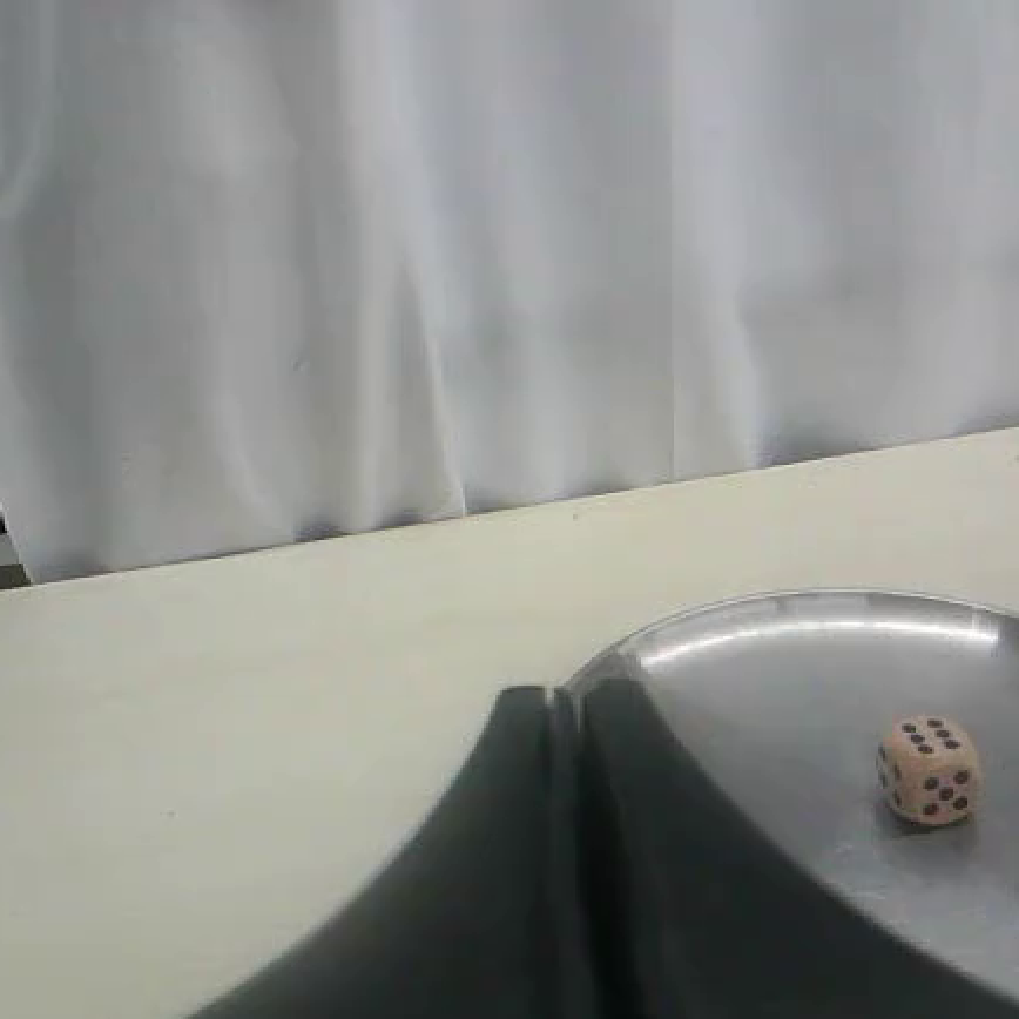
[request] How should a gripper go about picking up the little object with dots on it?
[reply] Close the fingers gently on two opposite sides and lift it straight up.
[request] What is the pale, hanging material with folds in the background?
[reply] A curtain
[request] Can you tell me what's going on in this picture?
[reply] A dark two-fingered gripper is over a pale table, beside a shiny metal dish holding a single die, with a whitish curtain behind.
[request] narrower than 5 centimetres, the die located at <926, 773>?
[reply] yes
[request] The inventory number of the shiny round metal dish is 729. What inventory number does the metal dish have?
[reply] The metal dish's inventory number is 729.
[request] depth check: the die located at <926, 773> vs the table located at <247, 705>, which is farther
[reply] the table
